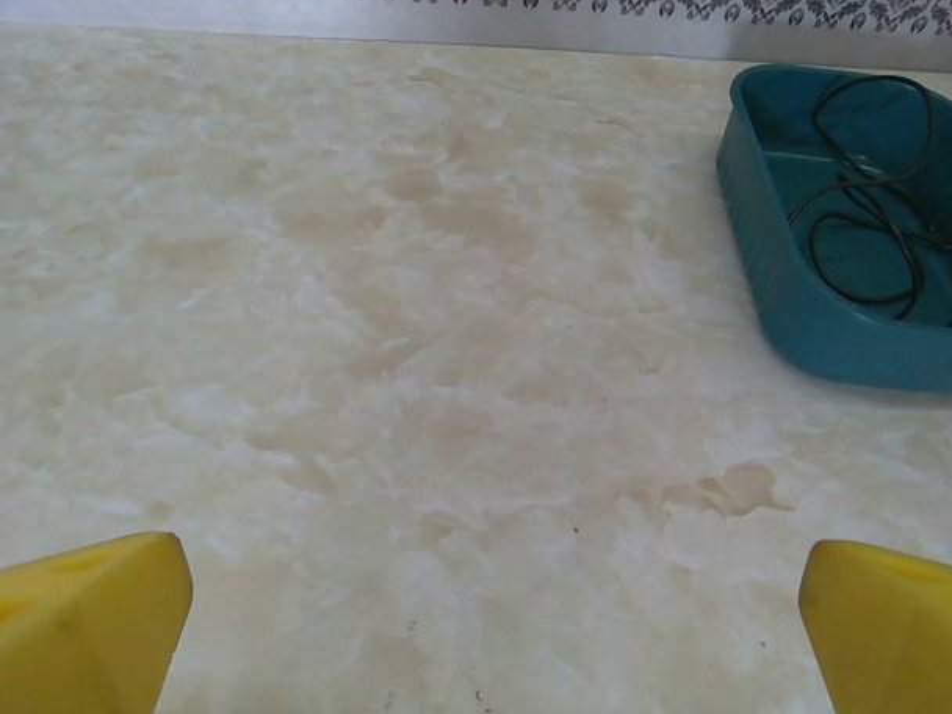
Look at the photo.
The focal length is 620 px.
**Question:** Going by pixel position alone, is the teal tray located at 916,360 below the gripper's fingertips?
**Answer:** no

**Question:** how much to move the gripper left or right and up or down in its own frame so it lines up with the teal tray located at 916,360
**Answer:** 20.9 cm right / 6.9 cm down

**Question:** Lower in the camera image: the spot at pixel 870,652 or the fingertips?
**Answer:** the spot at pixel 870,652

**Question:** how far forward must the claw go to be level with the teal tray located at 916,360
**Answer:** 20.1 cm

